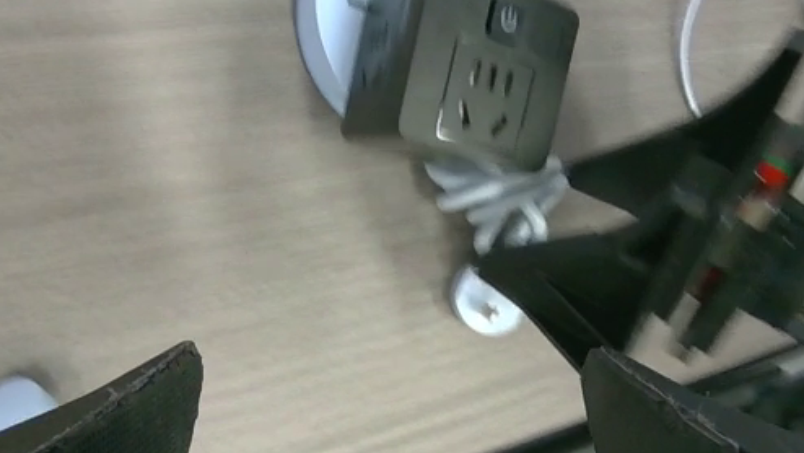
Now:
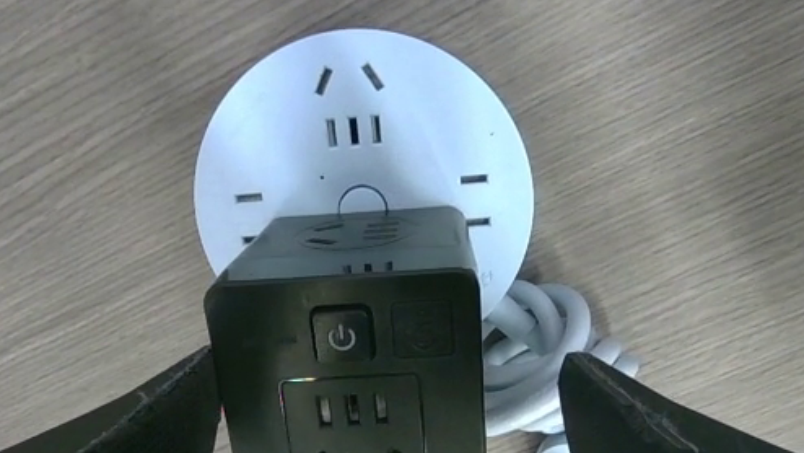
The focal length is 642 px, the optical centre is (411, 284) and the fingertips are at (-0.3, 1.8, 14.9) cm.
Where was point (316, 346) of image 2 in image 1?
[490, 21]
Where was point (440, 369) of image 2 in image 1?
[548, 70]
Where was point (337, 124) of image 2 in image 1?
out of view
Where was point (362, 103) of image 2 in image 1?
out of view
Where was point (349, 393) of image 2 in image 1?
[493, 66]
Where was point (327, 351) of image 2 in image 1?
[497, 28]
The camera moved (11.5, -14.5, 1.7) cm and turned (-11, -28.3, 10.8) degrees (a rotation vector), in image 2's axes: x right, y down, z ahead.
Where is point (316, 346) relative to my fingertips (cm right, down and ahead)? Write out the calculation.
Match in image 1: (490, 21)
Lens distortion: small
With the camera's turn undone = (490, 21) rotated by (11, 28.3, -10.8) degrees = (810, -265)
Parallax in y = -265 - 346 = -611 px
Pixels from centre = -265 - 284 = -549 px
Depth = (focal length · move down - pixels from centre · move ahead) / parallax = (642 · (-14.5) - (-549) · 1.7) / (-611) = (-9309 - (-933.3)) / (-611) = -8375.7 / (-611) = 13.7 cm
Right of the camera = (x - centre x) · depth / focal length = (316 - 411) · 13.7 / 642 = -2.0 cm
Down from the camera = (y - centre y) · depth / focal length = (346 - 284) · 13.7 / 642 = 1.3 cm
Offset = (right, down, depth) - fingertips = (-2.0, 1.3, 13.7) - (-0.3, 1.8, 14.9) = (-1.7, -0.5, -1.2) cm
Between the fingers? maybe
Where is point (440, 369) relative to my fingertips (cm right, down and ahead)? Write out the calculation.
Match in image 1: (548, 70)
Lens distortion: small
With the camera's turn undone = (548, 70) rotated by (11, 28.3, -10.8) degrees = (915, -235)
Parallax in y = -235 - 369 = -604 px
Pixels from centre = -235 - 284 = -519 px
Depth = (focal length · move down - pixels from centre · move ahead) / parallax = (642 · (-14.5) - (-519) · 1.7) / (-604) = (-9309 - (-882.3)) / (-604) = -8426.7 / (-604) = 14.0 cm
Right of the camera = (x - centre x) · depth / focal length = (440 - 411) · 14.0 / 642 = 0.6 cm
Down from the camera = (y - centre y) · depth / focal length = (369 - 284) · 14.0 / 642 = 1.9 cm
Offset = (right, down, depth) - fingertips = (0.6, 1.9, 14.0) - (-0.3, 1.8, 14.9) = (0.9, 0.1, -0.9) cm
Between the fingers? yes
